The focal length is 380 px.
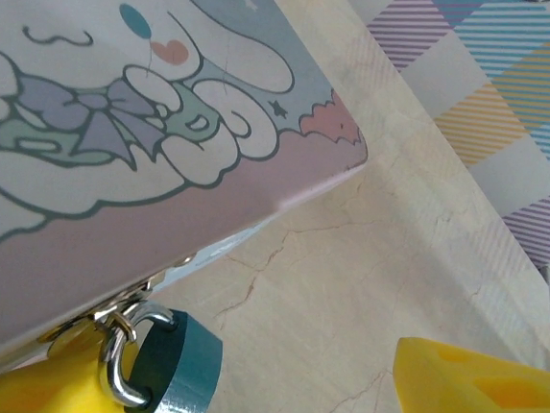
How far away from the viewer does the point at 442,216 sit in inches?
14.05

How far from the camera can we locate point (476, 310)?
303 millimetres

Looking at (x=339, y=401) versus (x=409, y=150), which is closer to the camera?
(x=339, y=401)

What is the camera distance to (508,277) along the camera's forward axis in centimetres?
40.2

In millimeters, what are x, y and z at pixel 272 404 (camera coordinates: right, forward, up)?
(-1, 137, -74)

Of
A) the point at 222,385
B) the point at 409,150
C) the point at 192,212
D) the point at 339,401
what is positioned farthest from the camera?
the point at 409,150

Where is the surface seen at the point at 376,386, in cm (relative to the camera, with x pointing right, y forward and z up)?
(4.9, 18.0, -8.7)

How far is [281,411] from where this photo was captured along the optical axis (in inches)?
5.45

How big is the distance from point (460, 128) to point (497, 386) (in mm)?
560

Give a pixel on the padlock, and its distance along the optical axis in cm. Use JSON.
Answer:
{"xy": [181, 371], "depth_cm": 7.9}

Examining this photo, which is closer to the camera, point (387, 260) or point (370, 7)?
point (387, 260)

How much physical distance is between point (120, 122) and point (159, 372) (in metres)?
0.052

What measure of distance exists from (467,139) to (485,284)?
0.939 feet

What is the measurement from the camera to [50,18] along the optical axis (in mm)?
61

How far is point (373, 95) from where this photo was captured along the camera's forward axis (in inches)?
15.72

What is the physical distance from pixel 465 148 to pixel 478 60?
121 mm

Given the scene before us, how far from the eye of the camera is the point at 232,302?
14.9 centimetres

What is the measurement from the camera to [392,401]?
18.2 cm
